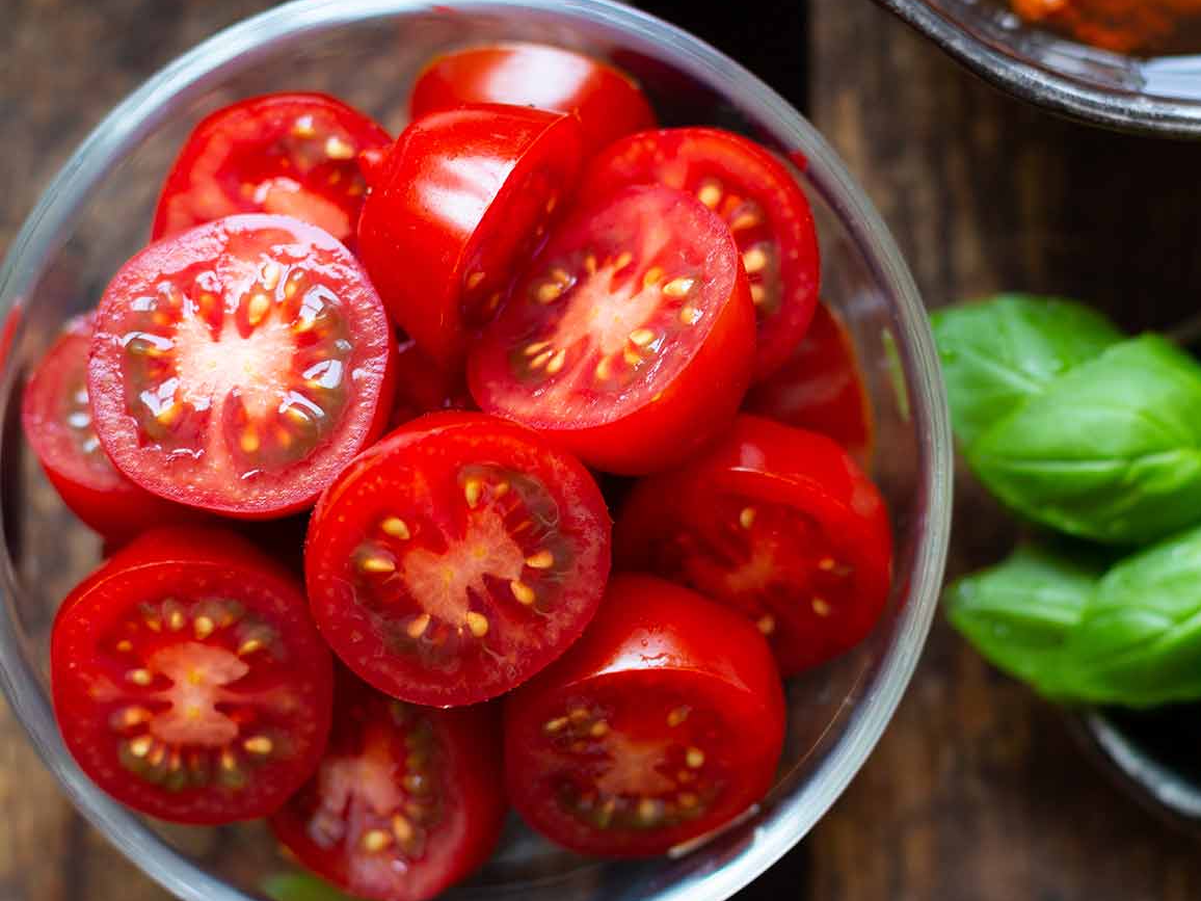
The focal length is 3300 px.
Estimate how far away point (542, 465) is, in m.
0.355
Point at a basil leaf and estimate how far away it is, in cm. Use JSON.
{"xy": [1121, 446], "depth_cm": 39.2}
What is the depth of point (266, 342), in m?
0.361
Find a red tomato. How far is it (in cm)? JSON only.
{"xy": [456, 558], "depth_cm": 35.7}
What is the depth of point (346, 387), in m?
0.362
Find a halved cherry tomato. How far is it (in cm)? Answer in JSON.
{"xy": [240, 365], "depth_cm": 36.1}
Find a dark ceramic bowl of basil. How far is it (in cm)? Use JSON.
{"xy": [1180, 732], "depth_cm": 42.4}
